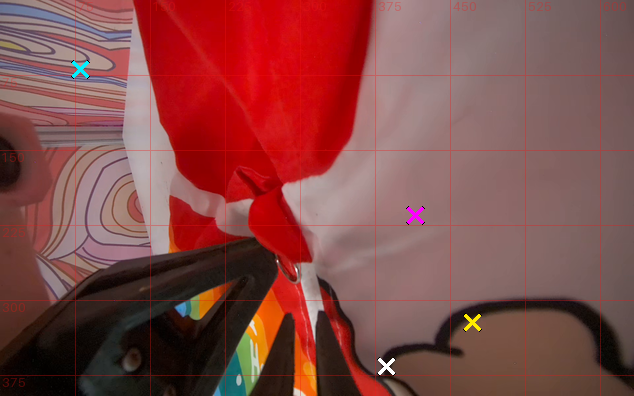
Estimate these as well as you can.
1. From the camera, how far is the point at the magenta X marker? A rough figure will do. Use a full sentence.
The scene depth at the point at the magenta X marker is 3 inches.
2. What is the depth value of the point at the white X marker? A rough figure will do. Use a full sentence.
The point at the white X marker is at a depth of 4 inches.
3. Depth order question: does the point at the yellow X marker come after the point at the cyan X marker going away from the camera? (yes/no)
no
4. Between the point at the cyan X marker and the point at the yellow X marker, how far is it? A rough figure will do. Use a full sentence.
The distance separating the point at the yellow X marker and the point at the cyan X marker is roughly 23 inches.
